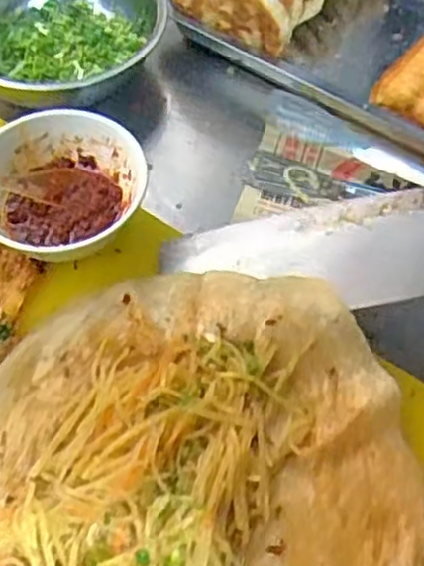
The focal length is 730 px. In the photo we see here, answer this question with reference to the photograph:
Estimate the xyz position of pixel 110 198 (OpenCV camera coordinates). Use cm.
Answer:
(-7.8, -6.5, 55.5)

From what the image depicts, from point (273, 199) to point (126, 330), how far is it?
176 millimetres

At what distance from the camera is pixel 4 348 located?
0.492m

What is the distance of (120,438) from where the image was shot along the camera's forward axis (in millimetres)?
456

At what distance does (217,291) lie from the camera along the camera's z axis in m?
0.505

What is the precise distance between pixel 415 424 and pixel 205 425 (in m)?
0.138

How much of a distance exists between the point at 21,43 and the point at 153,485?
43.0 cm

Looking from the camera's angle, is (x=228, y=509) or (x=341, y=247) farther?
(x=341, y=247)

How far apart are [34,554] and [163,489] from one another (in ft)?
0.261

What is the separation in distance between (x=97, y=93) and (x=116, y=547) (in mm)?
341

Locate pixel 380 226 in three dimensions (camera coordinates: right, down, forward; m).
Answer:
(0.118, -0.040, 0.513)

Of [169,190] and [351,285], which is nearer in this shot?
[351,285]

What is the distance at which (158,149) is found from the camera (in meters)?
0.627

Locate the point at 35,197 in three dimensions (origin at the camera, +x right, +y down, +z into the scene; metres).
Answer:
(-0.133, -0.064, 0.541)

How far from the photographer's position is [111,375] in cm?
48.4

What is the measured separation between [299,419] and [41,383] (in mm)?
170

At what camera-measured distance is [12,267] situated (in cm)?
53.3

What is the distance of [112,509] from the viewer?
44.3 cm

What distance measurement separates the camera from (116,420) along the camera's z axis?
0.463m

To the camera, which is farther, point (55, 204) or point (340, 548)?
point (55, 204)

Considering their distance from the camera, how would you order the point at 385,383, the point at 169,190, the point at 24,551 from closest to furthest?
1. the point at 24,551
2. the point at 385,383
3. the point at 169,190

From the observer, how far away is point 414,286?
48.6 centimetres

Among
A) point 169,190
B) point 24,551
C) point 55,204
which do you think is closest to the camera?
point 24,551
